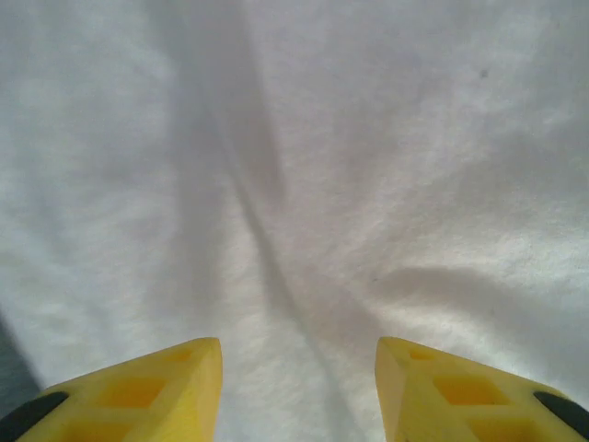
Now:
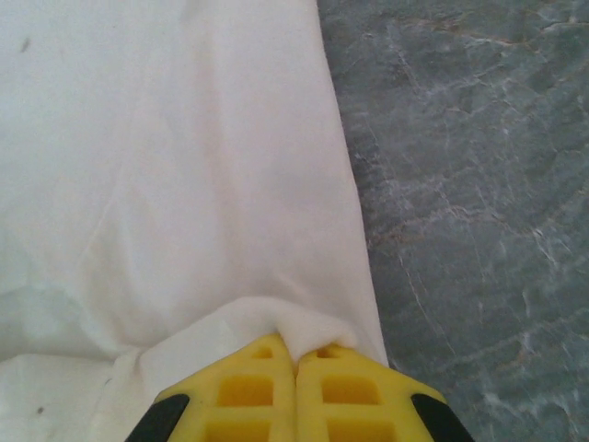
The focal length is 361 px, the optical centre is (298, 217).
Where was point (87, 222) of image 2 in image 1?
out of view
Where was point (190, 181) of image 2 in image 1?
out of view
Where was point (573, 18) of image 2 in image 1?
out of view
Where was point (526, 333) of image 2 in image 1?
out of view
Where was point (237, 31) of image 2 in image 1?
out of view
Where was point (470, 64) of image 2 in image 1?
out of view
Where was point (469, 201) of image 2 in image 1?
out of view
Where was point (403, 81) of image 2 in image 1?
out of view
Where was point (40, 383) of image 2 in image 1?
out of view
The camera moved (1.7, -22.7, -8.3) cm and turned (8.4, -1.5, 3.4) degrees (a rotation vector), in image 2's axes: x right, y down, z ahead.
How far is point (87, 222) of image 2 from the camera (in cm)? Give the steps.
Match in image 1: out of view, so can't triangulate
Estimated depth ~ 15.5 cm
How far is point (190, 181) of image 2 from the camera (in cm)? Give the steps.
Match in image 1: out of view, so can't triangulate
Estimated depth ~ 14.8 cm
